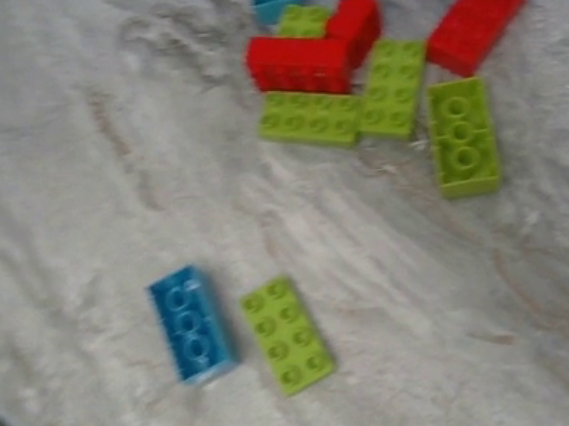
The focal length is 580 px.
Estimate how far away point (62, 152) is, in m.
0.42
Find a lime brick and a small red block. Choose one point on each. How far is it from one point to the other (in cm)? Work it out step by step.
Lime brick: pixel (293, 347), depth ~ 32.5 cm
Small red block: pixel (472, 27), depth ~ 33.8 cm
Difference in the image plane ~ 21.6 cm
Depth difference = 33.8 - 32.5 = 1.3 cm
Straight-line distance = sqrt(difference in the image plane**2 + depth difference**2) = sqrt(21.6**2 + 1.3**2) = 21.6 cm
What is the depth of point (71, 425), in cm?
35.9
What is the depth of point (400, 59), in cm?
35.5
